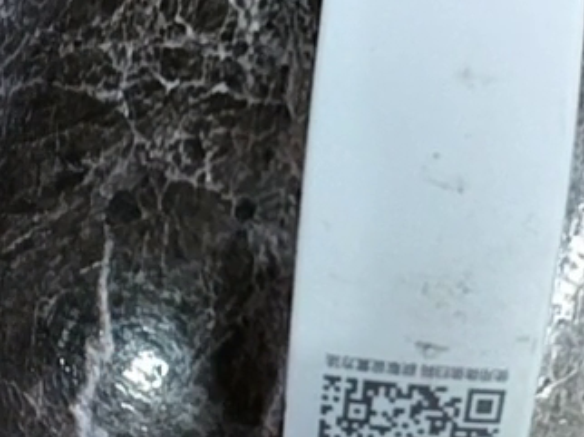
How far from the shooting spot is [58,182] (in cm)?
10.2

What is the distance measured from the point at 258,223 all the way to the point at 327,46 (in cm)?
3.5

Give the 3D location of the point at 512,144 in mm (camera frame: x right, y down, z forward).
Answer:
(28, -9, 74)

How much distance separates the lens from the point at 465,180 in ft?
0.25

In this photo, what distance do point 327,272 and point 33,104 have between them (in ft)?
0.20

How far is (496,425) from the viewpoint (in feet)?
0.26

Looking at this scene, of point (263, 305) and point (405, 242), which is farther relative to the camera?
point (263, 305)

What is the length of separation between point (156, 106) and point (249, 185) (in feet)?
0.07

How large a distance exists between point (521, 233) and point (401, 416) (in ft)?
0.10

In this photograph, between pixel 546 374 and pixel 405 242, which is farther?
pixel 546 374

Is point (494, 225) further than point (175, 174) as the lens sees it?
No

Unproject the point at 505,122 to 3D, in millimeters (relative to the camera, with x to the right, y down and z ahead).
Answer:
(27, -12, 74)

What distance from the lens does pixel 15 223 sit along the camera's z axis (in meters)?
0.10

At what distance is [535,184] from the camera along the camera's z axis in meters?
0.07

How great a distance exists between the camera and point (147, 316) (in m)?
0.10

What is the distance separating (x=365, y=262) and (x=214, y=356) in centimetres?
3.8

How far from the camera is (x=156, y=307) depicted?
0.10m

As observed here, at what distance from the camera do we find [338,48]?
75 millimetres

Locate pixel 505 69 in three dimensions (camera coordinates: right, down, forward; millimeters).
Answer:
(27, -19, 73)

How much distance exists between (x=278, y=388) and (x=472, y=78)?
0.199 feet

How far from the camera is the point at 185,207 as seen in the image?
10.1 centimetres
